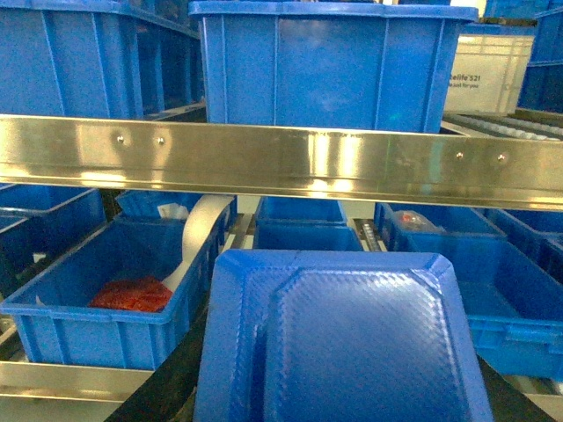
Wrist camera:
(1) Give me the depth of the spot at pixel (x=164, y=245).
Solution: I'd say 115.2cm.
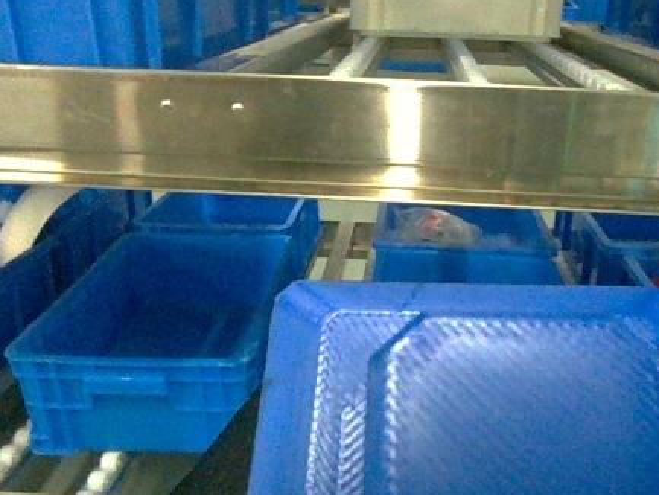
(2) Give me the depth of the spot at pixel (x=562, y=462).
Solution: I'd say 6.1cm.
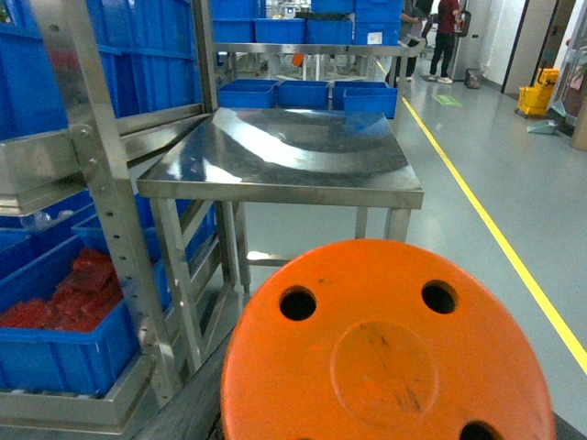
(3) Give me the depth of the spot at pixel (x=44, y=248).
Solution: I'd say 121.1cm.
